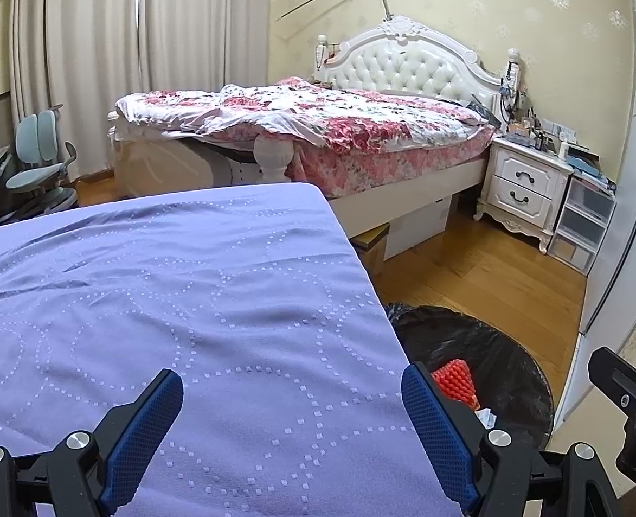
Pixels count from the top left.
> Camera-to-spot at pixel <107, 251> range? Answer in a sentence.
Along the camera's viewing axis, the spot at pixel <107, 251> is 0.35 m out.
> Estimate the real-world distance between the spot at pixel <107, 251> and the spot at pixel <393, 295>. Answer in a sentence.
The distance separating the spot at pixel <107, 251> and the spot at pixel <393, 295> is roughly 1.08 m.
> How far does the spot at pixel <526, 150> lie from the point of view of this shot? Answer in a sentence.
Looking through the camera, the spot at pixel <526, 150> is about 1.57 m away.
> For the spot at pixel <440, 111> and the spot at pixel <180, 42>, which is farther from the camera? Answer in a sentence.
Between the spot at pixel <440, 111> and the spot at pixel <180, 42>, the more distant from the lens is the spot at pixel <180, 42>.
> the spot at pixel <482, 405> further from lens than the spot at pixel <321, 34>
No
> Now find how far the spot at pixel <526, 150> is from the spot at pixel <482, 405>. Answer in a sentence.
The distance from the spot at pixel <482, 405> to the spot at pixel <526, 150> is 1.73 m.
